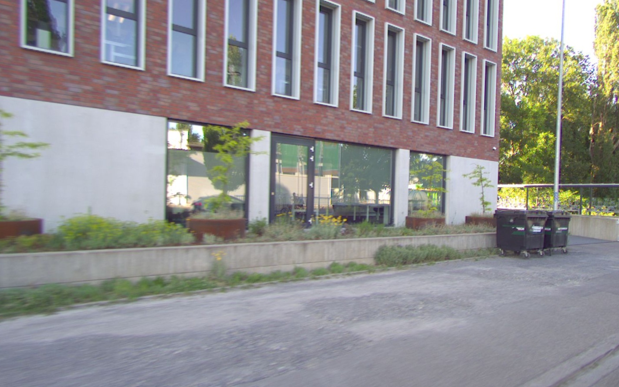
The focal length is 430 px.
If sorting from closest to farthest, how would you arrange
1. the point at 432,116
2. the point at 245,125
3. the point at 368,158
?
the point at 245,125, the point at 432,116, the point at 368,158

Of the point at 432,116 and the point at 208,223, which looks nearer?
the point at 208,223

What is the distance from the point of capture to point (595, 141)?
5512 centimetres

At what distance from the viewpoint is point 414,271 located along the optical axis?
29.1 feet

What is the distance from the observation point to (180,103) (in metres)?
10.5

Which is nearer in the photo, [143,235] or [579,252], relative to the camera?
[143,235]

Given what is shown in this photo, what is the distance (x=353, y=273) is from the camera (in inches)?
337

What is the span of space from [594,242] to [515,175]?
3122 centimetres

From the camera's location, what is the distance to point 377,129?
13.9 metres

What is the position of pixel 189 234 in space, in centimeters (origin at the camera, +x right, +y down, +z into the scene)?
(-218, 73, 807)

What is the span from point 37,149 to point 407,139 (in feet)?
34.3

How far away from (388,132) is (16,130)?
32.3ft

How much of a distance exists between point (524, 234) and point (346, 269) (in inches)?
224

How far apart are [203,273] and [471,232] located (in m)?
7.68

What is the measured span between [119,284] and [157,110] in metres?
4.74

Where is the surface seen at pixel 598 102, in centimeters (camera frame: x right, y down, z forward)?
(3821, -1160, 5473)

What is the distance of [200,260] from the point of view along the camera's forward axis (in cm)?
772

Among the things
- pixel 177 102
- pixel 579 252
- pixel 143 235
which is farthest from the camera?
pixel 579 252

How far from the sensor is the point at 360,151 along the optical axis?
41.3m

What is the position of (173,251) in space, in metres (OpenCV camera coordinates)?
(-2.27, 0.94, 7.46)

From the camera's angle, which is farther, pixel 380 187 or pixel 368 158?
pixel 368 158

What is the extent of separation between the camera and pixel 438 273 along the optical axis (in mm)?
8542

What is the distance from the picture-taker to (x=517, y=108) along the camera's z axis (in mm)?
51489
